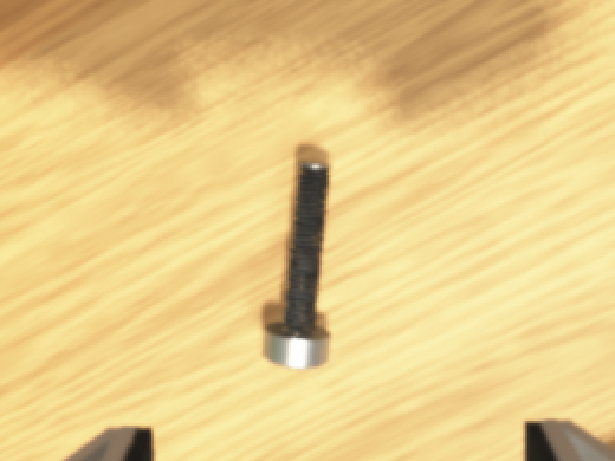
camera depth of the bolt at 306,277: 25 cm
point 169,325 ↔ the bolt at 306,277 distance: 5 cm
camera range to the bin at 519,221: 25 cm
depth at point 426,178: 25 cm
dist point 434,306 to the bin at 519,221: 3 cm
